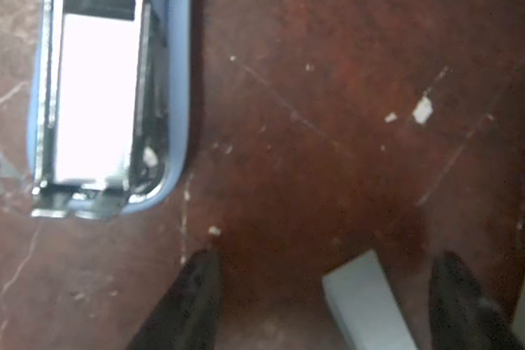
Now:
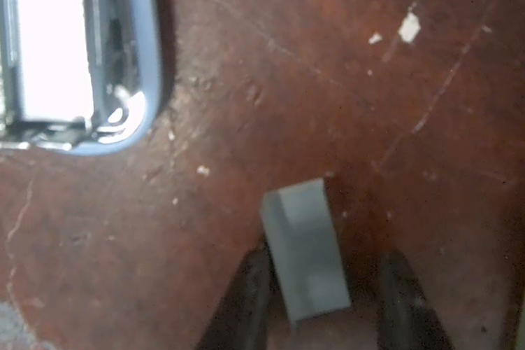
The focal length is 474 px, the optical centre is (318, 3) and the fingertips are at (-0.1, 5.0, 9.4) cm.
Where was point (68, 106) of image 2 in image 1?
[96, 168]
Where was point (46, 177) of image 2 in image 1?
[52, 230]
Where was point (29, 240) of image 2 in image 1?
[26, 293]
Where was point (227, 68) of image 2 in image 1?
[249, 135]
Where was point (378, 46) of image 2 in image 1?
[393, 125]
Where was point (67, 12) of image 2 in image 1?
[115, 81]
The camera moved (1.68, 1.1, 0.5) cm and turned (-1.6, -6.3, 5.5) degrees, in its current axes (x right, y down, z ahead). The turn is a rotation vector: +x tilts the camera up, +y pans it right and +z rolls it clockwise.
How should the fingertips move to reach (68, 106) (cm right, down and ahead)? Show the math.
Match in image 1: (96, 168)
Lens distortion: small
Corrected for the turn = (96, 168) rotated by (1.6, 6.3, -5.5) degrees = (173, 164)
Parallax in x = 173 - 68 = 105 px
Pixels from centre = 173 - 318 = -145 px
Depth = (focal length × move right - pixels from centre × move ahead) / parallax = (474 × 1.68 - (-145) × 0.5) / 105 = (796.32 - (-72.5)) / 105 = 868.82 / 105 = 8.3 cm
Right of the camera = (x - centre x) × depth / focal length = (68 - 318) × 8.3 / 474 = -4.4 cm
Down from the camera = (y - centre y) × depth / focal length = (106 - 3) × 8.3 / 474 = 1.8 cm
Offset = (right, down, depth) - fingertips = (-4.4, 1.8, 8.3) - (-0.1, 5.0, 9.4) = (-4.3, -3.2, -1.1) cm
Is that point where the fingertips would close? no
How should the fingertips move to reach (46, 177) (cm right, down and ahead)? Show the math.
Match in image 1: (52, 230)
Lens distortion: small
Corrected for the turn = (52, 230) rotated by (1.6, 6.3, -5.5) degrees = (140, 224)
Parallax in x = 140 - 46 = 94 px
Pixels from centre = 140 - 318 = -178 px
Depth = (focal length × move right - pixels from centre × move ahead) / parallax = (474 × 1.68 - (-178) × 0.5) / 94 = (796.32 - (-89)) / 94 = 885.32 / 94 = 9.4 cm
Right of the camera ≈ -5.4 cm
Down from the camera ≈ 3.2 cm
Offset = (right, down, depth) - fingertips = (-5.4, 3.2, 9.4) - (-0.1, 5.0, 9.4) = (-5.3, -1.8, 0.0) cm
Is that point where the fingertips would close? no
